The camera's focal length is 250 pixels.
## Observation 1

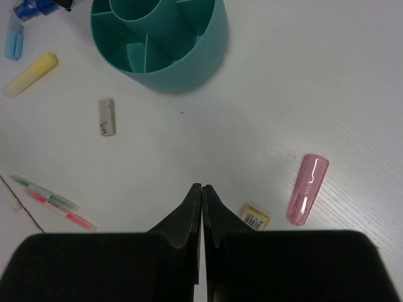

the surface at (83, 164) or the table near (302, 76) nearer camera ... table near (302, 76)
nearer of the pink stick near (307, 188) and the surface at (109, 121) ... pink stick near (307, 188)
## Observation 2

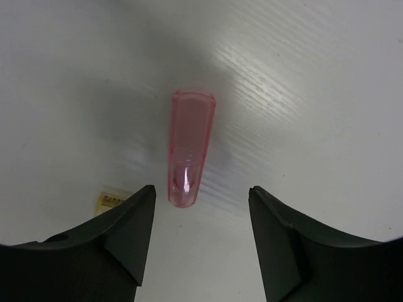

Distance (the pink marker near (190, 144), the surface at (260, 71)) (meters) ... 0.063
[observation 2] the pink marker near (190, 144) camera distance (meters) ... 0.159
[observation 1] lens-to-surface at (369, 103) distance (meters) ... 0.279
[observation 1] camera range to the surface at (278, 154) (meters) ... 0.303
